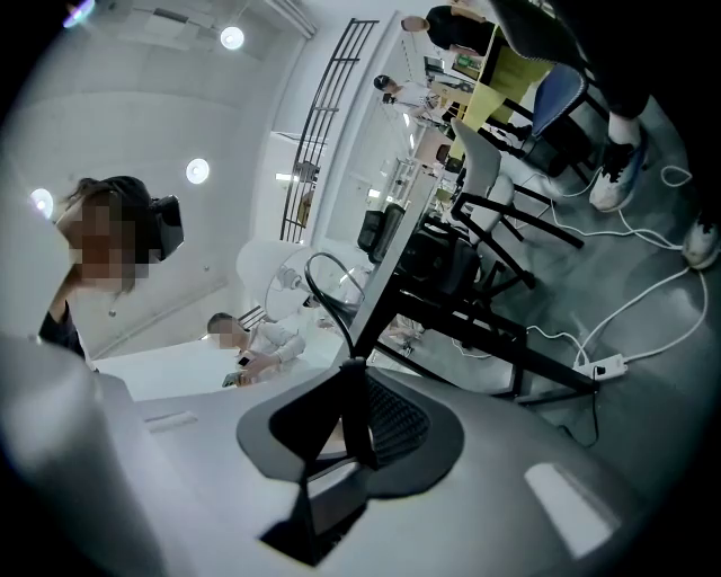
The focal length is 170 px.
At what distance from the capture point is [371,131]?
265.9 cm

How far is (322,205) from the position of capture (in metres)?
3.147

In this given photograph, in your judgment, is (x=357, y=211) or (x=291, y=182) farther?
(x=357, y=211)

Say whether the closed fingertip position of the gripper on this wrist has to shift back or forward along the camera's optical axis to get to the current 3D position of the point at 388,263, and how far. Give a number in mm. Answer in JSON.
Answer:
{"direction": "forward", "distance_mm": 79}

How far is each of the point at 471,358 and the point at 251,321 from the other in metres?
4.569

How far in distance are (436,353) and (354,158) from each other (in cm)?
340.9

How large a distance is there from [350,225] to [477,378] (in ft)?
13.267

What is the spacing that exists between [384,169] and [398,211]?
6.875 ft

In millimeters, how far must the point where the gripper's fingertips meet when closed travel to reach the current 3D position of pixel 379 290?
102

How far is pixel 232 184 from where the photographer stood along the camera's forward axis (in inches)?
128.10

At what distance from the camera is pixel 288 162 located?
163.30 inches

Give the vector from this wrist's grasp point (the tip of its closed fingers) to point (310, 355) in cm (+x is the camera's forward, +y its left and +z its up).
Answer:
(216.5, 67.8, -99.2)

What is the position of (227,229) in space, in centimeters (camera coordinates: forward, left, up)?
(377.3, 352.5, 144.3)

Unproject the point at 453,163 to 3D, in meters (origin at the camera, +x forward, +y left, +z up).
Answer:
(2.187, -1.542, 1.924)

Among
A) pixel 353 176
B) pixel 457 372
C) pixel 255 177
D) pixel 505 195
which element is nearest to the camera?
pixel 505 195

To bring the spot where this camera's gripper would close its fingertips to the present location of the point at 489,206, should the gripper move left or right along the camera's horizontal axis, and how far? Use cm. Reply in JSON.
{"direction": "right", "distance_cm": 54.3}

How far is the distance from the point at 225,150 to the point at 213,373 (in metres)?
4.443

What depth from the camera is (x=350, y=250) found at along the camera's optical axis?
3.311 m

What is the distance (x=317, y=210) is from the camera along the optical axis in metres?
3.150

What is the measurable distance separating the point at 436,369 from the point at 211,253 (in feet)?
17.939

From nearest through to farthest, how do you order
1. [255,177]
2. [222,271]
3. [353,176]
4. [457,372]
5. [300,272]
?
[300,272], [457,372], [353,176], [255,177], [222,271]

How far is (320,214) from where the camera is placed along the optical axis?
127.52 inches

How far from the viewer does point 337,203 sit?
10.395 feet

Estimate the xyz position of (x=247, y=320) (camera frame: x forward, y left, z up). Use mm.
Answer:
(3824, 2831, -966)

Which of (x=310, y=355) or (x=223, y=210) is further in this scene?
(x=223, y=210)

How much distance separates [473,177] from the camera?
0.528 metres
